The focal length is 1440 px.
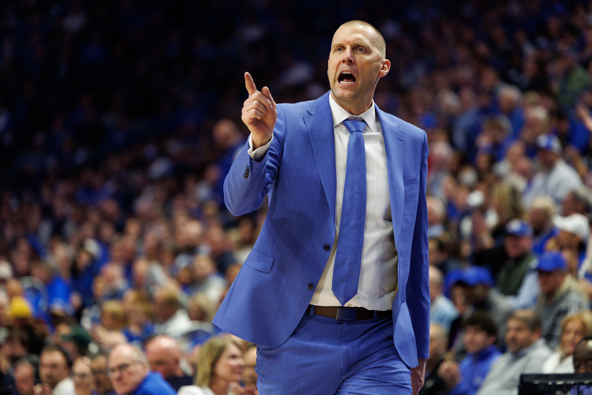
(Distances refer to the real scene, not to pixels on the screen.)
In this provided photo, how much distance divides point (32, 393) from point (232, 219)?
670cm

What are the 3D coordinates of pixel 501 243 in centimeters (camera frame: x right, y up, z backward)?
(172, -39, -1204)

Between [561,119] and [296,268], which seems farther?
[561,119]

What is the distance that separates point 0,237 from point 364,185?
17.3 m

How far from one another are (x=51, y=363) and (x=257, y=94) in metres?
6.78

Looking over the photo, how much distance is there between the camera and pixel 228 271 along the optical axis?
12984 millimetres

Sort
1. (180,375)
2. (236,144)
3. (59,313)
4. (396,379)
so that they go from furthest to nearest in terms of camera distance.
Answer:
(236,144)
(59,313)
(180,375)
(396,379)

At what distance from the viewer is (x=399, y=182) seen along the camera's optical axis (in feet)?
15.4

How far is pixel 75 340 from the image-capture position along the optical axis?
37.6ft

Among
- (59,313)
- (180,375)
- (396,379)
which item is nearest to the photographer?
(396,379)

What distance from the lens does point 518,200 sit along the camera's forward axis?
12.6 m

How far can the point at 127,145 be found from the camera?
26203 millimetres

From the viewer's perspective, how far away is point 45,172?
24453 millimetres

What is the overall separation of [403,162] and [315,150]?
381 mm

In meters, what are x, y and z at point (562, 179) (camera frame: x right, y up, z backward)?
(2.46, 0.16, -13.30)

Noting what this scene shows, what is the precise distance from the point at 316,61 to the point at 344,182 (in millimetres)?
21640

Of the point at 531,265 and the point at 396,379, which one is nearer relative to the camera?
the point at 396,379

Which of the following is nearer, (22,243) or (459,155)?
(459,155)

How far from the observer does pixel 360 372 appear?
14.5ft

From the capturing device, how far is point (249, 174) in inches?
165

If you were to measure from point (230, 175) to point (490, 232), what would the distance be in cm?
864

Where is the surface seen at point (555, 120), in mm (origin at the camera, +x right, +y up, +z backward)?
(2759, 821, -15312)

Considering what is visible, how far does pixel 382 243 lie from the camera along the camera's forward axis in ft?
15.1
